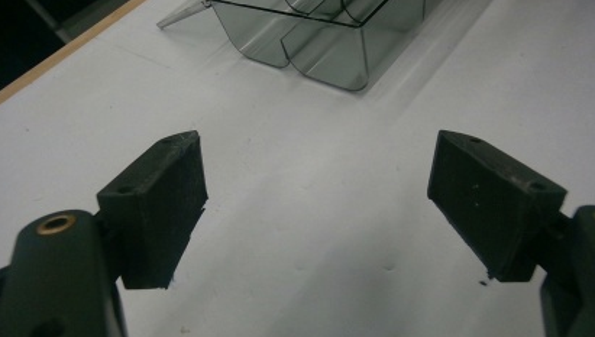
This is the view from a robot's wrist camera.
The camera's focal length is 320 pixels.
the box at <320, 47> depth (centimeters): 17
the spot at pixel <144, 226> range from camera (centimeters): 7
estimated depth of the spot at pixel <333, 208> (centimeters): 14
depth to the spot at pixel <365, 116> (centimeters): 17
